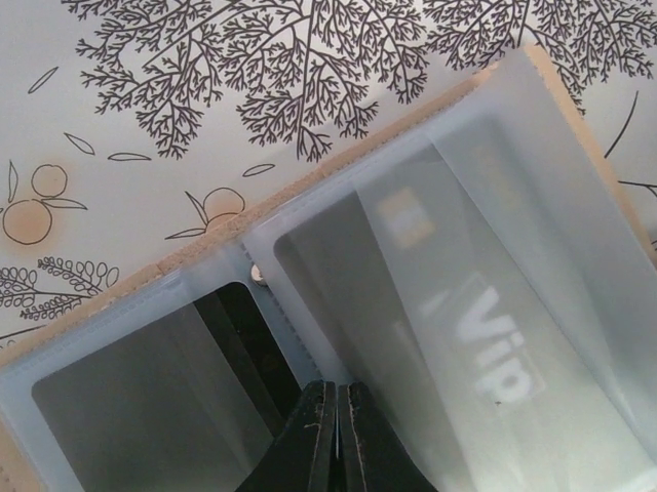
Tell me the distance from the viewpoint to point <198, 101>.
Relative to the camera, point <198, 101> sits at a depth of 10.4cm.

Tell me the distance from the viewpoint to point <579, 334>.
Relative to the camera, point <579, 334> sits at a depth of 10.6cm.

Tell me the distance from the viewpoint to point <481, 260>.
Relative to the camera, point <481, 260> sits at a depth of 10.6cm.

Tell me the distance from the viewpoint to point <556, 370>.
Relative to the camera, point <556, 370> sits at a depth of 10.7cm.

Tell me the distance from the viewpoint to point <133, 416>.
Relative to the camera, point <133, 416> sits at a depth of 10.0cm.

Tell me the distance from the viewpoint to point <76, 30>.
Relative to the camera, point <76, 30> sits at a depth of 10.3cm.

